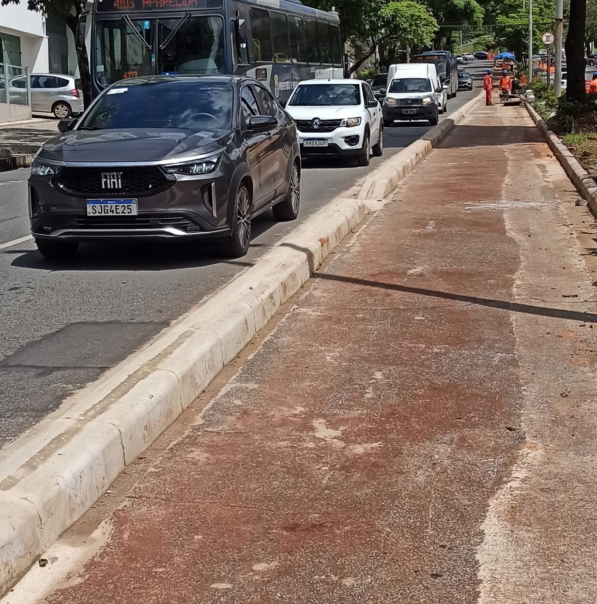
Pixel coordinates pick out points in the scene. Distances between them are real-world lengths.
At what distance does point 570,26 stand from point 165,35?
997cm

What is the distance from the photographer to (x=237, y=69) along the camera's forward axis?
2276cm

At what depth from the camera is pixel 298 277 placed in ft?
32.6

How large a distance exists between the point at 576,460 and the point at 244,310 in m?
2.95

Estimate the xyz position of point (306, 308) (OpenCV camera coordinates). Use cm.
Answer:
(6, 5, 926)

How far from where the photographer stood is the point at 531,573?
442 cm

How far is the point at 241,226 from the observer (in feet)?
38.3

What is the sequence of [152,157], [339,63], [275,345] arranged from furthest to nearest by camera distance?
[339,63], [152,157], [275,345]

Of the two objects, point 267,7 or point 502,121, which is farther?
point 502,121

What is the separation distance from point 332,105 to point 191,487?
61.4 feet

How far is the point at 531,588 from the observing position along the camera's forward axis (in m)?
4.30

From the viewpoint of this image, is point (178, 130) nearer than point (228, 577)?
No

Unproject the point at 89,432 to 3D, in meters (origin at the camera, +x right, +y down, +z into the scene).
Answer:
(-0.88, 0.55, 5.42)

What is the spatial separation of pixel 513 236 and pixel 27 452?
340 inches

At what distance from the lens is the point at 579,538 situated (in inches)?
186

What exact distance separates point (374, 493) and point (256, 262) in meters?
5.65

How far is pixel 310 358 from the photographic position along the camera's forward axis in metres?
7.66

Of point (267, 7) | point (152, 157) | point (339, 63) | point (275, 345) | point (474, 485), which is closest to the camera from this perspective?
point (474, 485)

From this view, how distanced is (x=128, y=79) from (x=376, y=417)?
24.4 feet

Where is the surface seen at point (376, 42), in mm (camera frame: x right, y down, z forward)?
(4159, -13839, 67429)

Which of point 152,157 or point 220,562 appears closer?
point 220,562

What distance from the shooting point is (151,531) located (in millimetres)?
4909

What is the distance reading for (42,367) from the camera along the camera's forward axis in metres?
7.55
